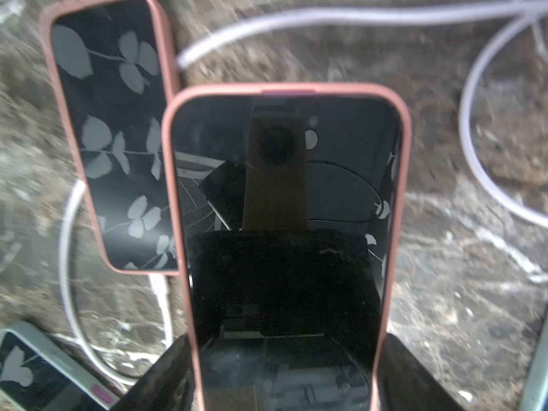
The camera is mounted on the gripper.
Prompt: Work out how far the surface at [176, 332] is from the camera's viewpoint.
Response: 17.8cm.

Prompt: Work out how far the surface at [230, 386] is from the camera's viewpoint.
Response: 9.4cm.

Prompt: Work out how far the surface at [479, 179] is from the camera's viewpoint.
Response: 11.8cm.

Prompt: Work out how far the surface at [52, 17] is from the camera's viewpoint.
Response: 13.7cm.

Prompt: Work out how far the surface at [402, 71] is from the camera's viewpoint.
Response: 11.8cm.

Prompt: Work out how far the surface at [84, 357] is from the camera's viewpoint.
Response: 20.4cm.

